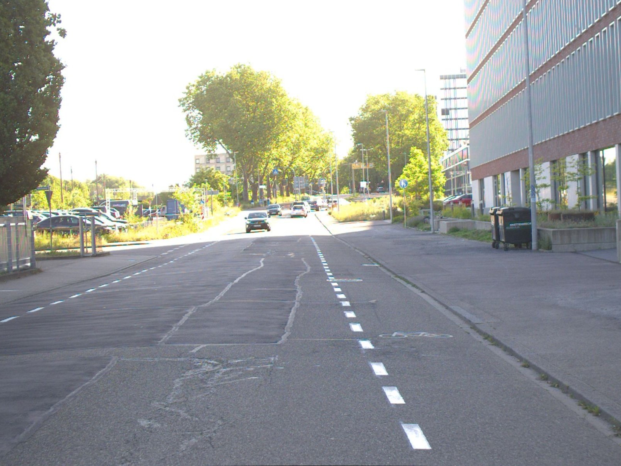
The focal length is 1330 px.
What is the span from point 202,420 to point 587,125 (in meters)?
44.0

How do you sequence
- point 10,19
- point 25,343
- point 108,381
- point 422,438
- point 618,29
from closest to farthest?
point 422,438
point 108,381
point 25,343
point 10,19
point 618,29

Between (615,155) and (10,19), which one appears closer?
(10,19)

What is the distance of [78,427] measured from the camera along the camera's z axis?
9361 millimetres

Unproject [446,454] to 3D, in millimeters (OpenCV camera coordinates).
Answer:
(842, 1366, 8248)

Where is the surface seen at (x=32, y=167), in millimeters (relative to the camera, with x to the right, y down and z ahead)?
(-11102, -2587, 53077)

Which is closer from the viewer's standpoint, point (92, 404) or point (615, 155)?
point (92, 404)

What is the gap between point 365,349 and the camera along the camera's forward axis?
14256mm

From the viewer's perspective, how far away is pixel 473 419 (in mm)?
9650

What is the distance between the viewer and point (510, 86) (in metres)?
78.7

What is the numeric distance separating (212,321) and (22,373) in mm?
5231

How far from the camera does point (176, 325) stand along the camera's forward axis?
17227mm

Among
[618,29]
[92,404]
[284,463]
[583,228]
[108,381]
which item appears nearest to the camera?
[284,463]

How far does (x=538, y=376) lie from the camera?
12288 millimetres

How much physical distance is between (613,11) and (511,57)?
33199mm

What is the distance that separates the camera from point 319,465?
7842 mm

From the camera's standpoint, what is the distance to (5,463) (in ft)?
26.2

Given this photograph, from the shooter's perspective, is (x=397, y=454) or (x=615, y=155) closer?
(x=397, y=454)

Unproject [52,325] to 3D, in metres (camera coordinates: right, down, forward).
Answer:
(-3.59, 1.27, 18.51)

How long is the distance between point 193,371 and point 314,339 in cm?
292

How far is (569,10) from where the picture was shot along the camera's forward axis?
5451cm

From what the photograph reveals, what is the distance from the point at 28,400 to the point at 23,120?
43.6 meters

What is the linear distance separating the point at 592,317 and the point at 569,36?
130 feet
